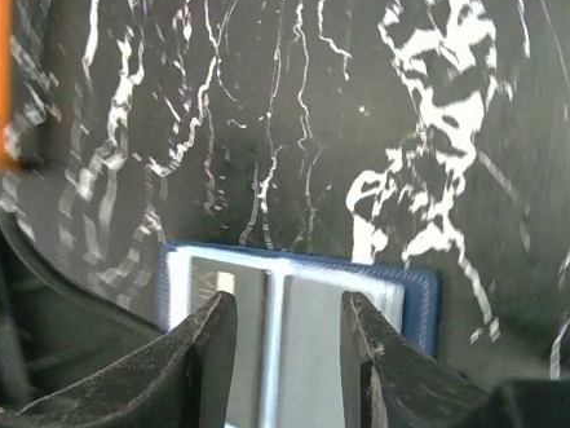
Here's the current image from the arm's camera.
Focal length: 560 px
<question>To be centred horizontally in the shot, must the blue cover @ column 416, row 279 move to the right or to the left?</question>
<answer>Left.</answer>
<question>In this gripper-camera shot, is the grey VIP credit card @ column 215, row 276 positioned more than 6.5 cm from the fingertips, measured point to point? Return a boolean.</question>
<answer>True</answer>
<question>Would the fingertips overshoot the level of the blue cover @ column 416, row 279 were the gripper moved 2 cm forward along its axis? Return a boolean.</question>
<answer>False</answer>
